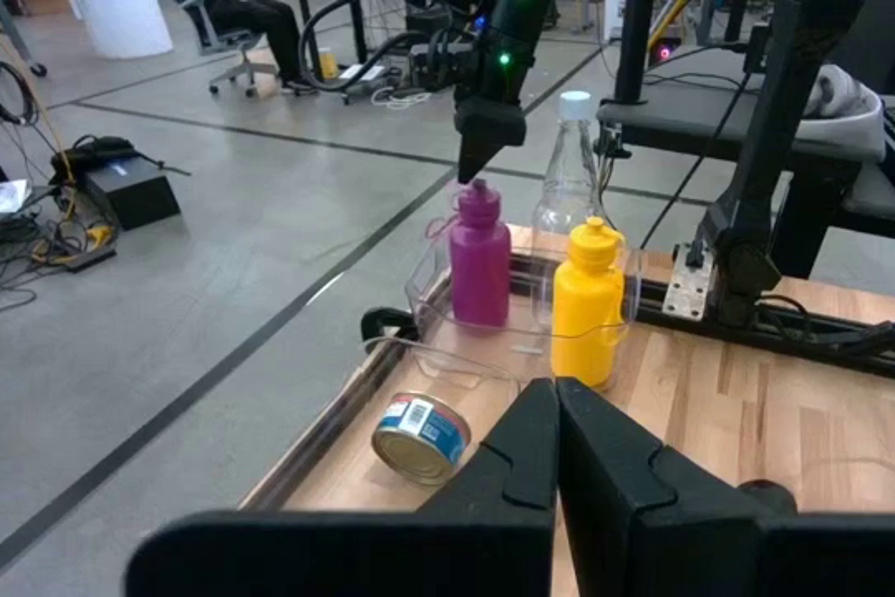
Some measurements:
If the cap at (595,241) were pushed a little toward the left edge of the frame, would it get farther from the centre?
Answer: No.
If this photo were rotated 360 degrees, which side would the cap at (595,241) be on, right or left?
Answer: Right.
